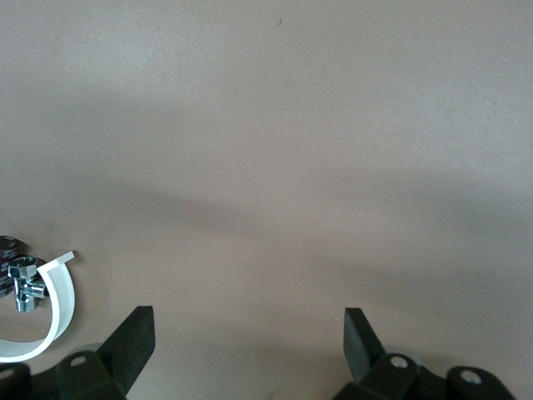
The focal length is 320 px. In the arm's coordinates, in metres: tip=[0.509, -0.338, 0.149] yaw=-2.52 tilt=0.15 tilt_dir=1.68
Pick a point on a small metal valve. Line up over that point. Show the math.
Small metal valve: at (26, 282)
Going straight down, the gripper lands at: (270, 232)
Error right in the picture ≈ -0.255 m
Error up in the picture ≈ -0.051 m
Picture right, in the arm's axes = (cos(yaw), sin(yaw)) = (cos(-2.52), sin(-2.52)) = (-0.813, -0.582)
Picture up, in the arm's axes = (-sin(yaw), cos(yaw)) = (0.582, -0.813)
Move = error right · picture right + error up · picture up = -0.255 · (-0.813, -0.582) + (-0.051) · (0.582, -0.813) = (0.178, 0.190) m
New position = tip + move = (0.509, -0.338) + (0.178, 0.190) = (0.687, -0.148) m
Length of the move = √(0.178² + 0.190²) = 0.260 m
Lined up already (within 0.02 m)? 0.260 ≥ 0.02, so no
